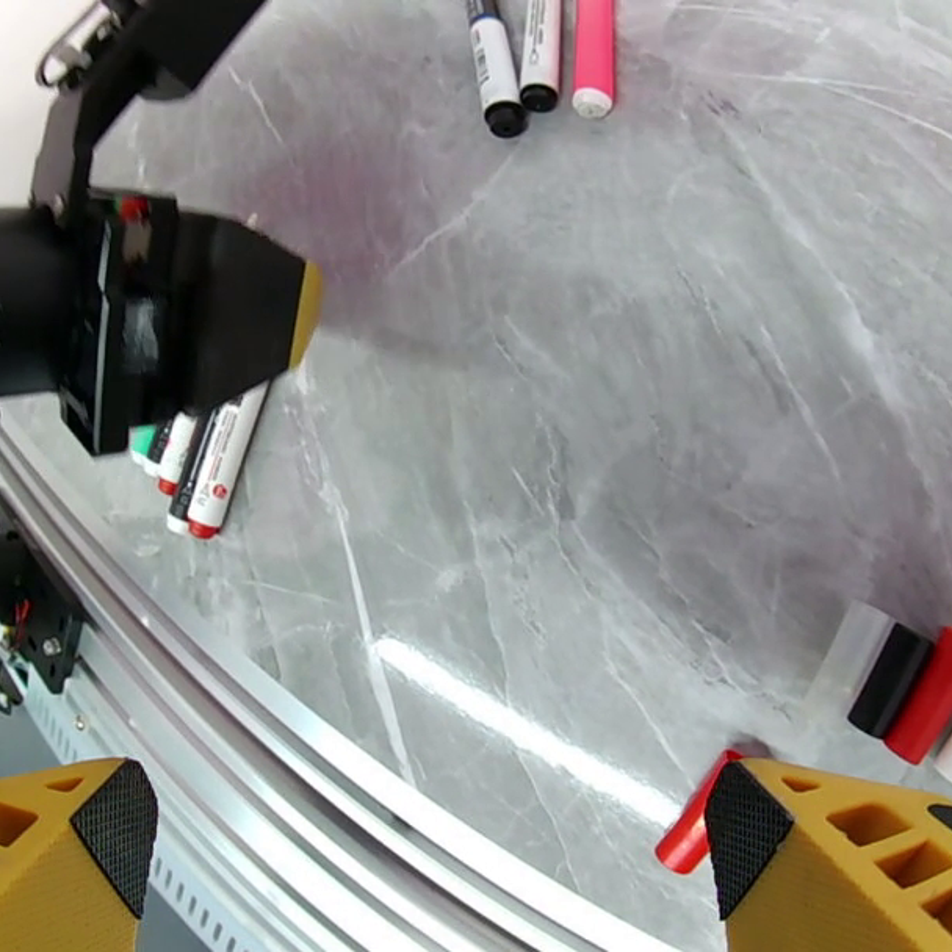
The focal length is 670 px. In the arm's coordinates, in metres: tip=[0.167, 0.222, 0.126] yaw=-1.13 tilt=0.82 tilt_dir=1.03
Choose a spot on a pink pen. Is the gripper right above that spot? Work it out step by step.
Pink pen: at (595, 68)
Where the gripper would land: (635, 692)
Gap right in the picture ≈ 0.013 m (measured parallel to the ground, though from here the point appears left of the landing spot)
Gap up in the picture ≈ 0.222 m
Picture right, in the arm's axes = (cos(yaw), sin(yaw)) = (cos(-1.13), sin(-1.13)) = (0.427, -0.904)
Picture up, in the arm's axes = (-sin(yaw), cos(yaw)) = (0.904, 0.427)
Move = gap right · picture right + gap up · picture up = 0.013 · (0.427, -0.904) + 0.222 · (0.904, 0.427) = (0.206, 0.083) m
Target = tip + move = (0.167, 0.222) + (0.206, 0.083) = (0.373, 0.305) m
Length of the move = √(0.206² + 0.083²) = 0.222 m
Lined up (within 0.02 m)? 0.222 ≥ 0.02, so no
